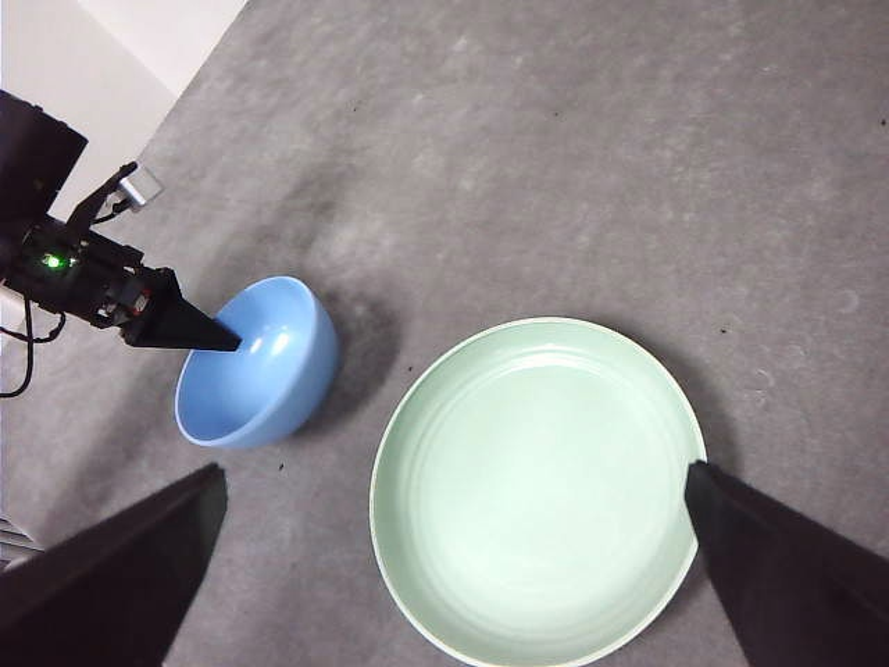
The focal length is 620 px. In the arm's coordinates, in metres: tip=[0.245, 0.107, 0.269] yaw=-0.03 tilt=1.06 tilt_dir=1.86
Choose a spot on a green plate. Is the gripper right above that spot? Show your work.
Green plate: at (532, 531)
Spot straight below the gripper: (694, 653)
Error right in the image ~ -0.075 m
Error up in the image ~ 0.066 m
Image right, in the arm's axes = (cos(yaw), sin(yaw)) = (cos(-0.03), sin(-0.03)) = (1.000, -0.030)
Image up, in the arm's axes = (-sin(yaw), cos(yaw)) = (0.030, 1.000)
Move = error right * image right + error up * image up = -0.075 * (1.000, -0.030) + 0.066 * (0.030, 1.000) = (-0.073, 0.068) m
New position = tip + move = (0.245, 0.107) + (-0.073, 0.068) = (0.172, 0.175) m
Distance to move = sqrt((-0.073)**2 + 0.068**2) = 0.100 m
Lined up (within 0.02 m)? 0.100 >= 0.02, so no
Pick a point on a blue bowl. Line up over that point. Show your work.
Blue bowl: at (245, 396)
Spot straight below the gripper: (694, 653)
Error right in the image ~ -0.294 m
Error up in the image ~ 0.189 m
Image right, in the arm's axes = (cos(yaw), sin(yaw)) = (cos(-0.03), sin(-0.03)) = (1.000, -0.030)
Image up, in the arm's axes = (-sin(yaw), cos(yaw)) = (0.030, 1.000)
Move = error right * image right + error up * image up = -0.294 * (1.000, -0.030) + 0.189 * (0.030, 1.000) = (-0.288, 0.198) m
New position = tip + move = (0.245, 0.107) + (-0.288, 0.198) = (-0.043, 0.305) m
Distance to move = sqrt((-0.288)**2 + 0.198**2) = 0.349 m
Lined up to begin with (within 0.02 m)? 0.349 >= 0.02, so no
